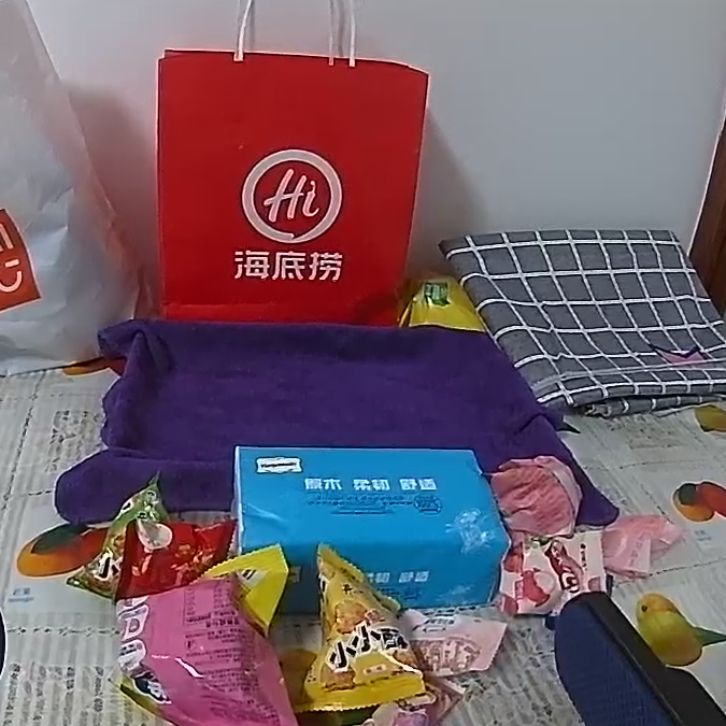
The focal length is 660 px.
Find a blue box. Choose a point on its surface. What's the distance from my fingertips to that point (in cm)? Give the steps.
Where the fingertips would meet: at (279, 580), depth ≈ 13.1 cm
Blue box: at (414, 516), depth ≈ 36.0 cm
Forward = object depth − fingertip depth = 36.0 − 13.1 = 22.9 cm
Right of the fingertips ≈ 7.5 cm
Down from the fingertips ≈ 2.6 cm
Straight-line distance = √(forward² + right² + down²) = √(22.9² + 7.5² + 2.6²) = 24.2 cm
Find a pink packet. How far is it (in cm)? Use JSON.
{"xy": [194, 657], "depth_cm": 27.9}
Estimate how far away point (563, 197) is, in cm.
68.9
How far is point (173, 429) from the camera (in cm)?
50.7
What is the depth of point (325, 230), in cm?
56.0
